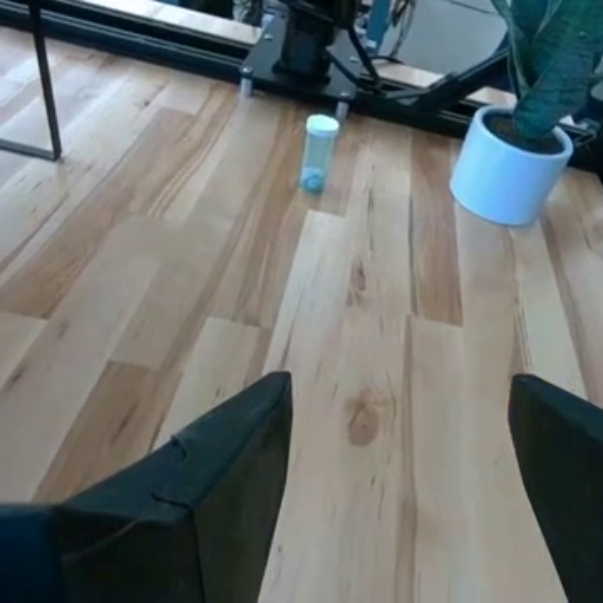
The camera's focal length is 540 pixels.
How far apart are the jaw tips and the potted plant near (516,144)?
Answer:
about 43.3 cm
